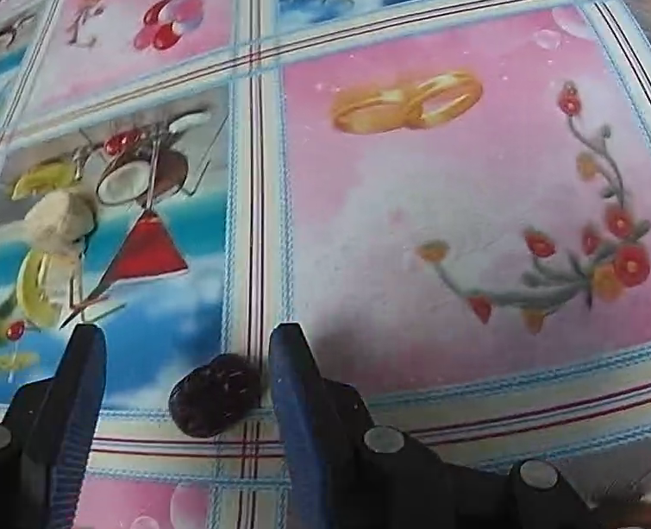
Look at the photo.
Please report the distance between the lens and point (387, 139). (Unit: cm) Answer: about 17.1 cm
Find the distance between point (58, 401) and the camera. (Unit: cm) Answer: about 8.4 cm
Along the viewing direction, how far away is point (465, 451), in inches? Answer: about 5.0 in
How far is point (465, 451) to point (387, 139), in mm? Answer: about 99 mm
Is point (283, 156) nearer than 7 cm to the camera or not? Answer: no
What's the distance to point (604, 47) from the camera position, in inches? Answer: about 6.4 in
